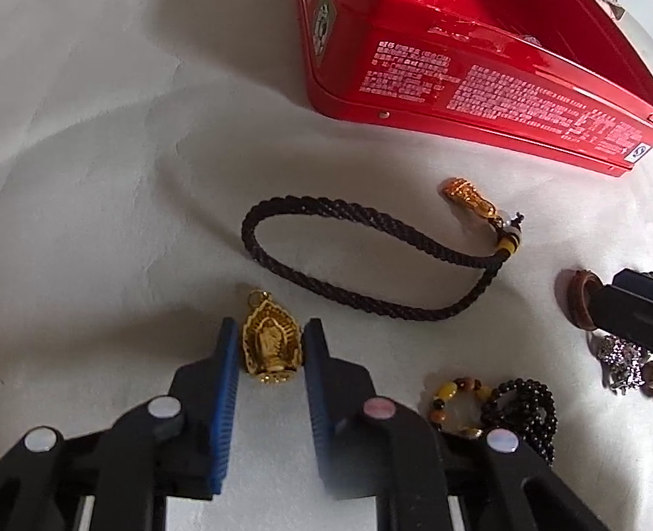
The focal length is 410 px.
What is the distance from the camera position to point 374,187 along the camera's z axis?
0.546 feet

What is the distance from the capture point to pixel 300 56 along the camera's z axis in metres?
0.187

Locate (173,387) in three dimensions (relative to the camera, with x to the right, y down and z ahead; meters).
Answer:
(-0.035, 0.029, 0.087)

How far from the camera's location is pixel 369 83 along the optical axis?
158mm

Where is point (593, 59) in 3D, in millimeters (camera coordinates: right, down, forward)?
(232, -162, 254)

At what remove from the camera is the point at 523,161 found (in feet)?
0.671

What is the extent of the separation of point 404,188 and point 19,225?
0.513 ft

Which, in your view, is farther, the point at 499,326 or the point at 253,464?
the point at 499,326

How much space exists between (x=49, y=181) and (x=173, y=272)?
0.064 meters

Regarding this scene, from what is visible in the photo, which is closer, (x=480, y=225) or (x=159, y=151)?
(x=159, y=151)

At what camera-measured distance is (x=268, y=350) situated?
0.405ft

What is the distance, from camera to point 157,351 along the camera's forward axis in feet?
0.387

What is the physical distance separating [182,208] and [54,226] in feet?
0.160

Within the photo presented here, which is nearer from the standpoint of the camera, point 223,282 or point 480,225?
point 223,282

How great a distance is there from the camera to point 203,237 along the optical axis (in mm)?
137

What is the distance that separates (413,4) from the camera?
0.122 m

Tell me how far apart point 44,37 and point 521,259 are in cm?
26.8
